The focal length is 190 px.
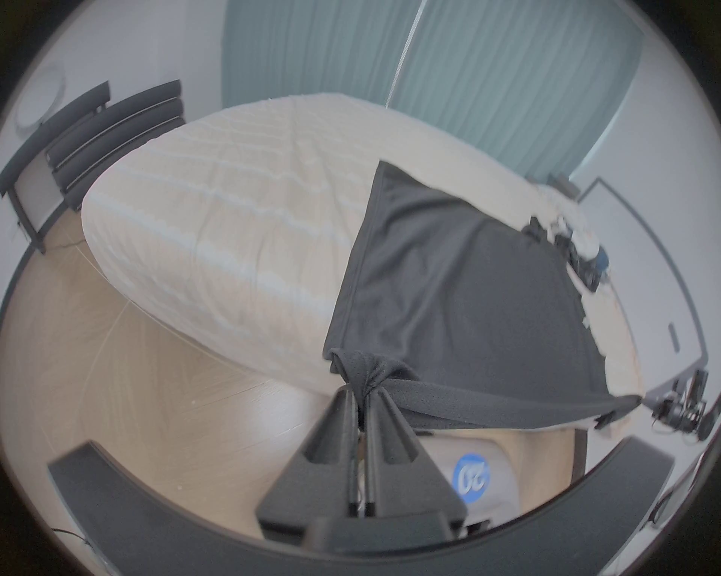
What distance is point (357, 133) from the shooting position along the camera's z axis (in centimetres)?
44.1

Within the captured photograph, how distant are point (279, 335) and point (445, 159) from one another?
66.7cm

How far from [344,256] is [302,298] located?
6.0 cm

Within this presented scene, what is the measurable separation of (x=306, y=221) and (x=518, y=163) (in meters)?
1.993

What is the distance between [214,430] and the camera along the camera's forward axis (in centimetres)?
35.8

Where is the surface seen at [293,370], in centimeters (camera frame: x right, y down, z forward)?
(-8.4, 10.3, 22.7)

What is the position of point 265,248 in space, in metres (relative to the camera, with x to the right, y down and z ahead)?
(-0.093, -0.039, 0.180)

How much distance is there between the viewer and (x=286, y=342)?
182 millimetres

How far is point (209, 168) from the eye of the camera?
0.743 feet

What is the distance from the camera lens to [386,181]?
294 mm

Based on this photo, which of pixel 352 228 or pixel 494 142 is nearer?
pixel 352 228

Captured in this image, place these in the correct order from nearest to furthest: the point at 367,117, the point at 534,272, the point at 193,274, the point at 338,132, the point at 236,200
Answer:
the point at 193,274, the point at 236,200, the point at 534,272, the point at 338,132, the point at 367,117

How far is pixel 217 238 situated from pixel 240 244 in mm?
29

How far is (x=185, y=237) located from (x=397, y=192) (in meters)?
0.292

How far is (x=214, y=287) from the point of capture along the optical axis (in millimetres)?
165

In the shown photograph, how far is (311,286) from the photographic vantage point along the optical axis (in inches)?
6.87

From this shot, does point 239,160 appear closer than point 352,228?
No

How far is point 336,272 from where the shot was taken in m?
0.186

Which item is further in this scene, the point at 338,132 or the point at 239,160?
the point at 338,132

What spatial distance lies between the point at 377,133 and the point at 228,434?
931 mm

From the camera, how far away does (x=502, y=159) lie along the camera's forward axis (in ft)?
4.003

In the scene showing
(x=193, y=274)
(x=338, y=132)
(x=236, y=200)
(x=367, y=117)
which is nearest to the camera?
(x=193, y=274)

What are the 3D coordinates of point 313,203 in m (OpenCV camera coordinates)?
(-0.058, -0.107, 0.230)
